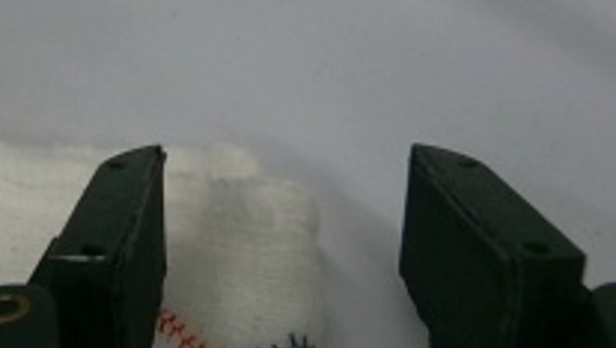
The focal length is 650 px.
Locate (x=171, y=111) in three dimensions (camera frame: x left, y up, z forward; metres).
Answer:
(0.031, 0.014, 0.142)

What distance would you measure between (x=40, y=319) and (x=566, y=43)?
125 millimetres

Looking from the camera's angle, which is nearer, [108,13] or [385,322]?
[385,322]

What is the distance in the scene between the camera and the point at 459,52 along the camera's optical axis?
146 millimetres

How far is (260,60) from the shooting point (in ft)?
0.483

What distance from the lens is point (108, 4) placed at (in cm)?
15.7

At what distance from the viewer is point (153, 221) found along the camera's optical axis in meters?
0.087

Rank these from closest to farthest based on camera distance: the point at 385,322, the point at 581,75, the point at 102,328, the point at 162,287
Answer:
1. the point at 102,328
2. the point at 162,287
3. the point at 385,322
4. the point at 581,75

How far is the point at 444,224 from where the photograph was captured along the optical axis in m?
0.085

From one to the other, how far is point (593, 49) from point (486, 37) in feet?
0.072

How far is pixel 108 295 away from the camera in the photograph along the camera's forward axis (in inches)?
2.69

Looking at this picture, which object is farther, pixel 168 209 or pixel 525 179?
pixel 525 179

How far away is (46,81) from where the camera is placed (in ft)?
0.481

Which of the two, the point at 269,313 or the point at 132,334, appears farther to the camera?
the point at 269,313

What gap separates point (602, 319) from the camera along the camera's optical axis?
69 mm

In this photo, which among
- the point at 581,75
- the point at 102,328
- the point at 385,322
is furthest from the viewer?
the point at 581,75

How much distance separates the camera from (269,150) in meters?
0.136

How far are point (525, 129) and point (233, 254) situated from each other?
0.068 meters

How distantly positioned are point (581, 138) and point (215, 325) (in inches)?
3.29

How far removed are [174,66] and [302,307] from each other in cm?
7.2

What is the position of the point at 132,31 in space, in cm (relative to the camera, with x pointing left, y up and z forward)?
(4.3, 3.5, 15.3)

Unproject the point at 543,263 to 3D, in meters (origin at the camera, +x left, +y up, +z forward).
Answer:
(-0.024, -0.009, 0.071)

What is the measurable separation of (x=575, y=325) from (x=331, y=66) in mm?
87
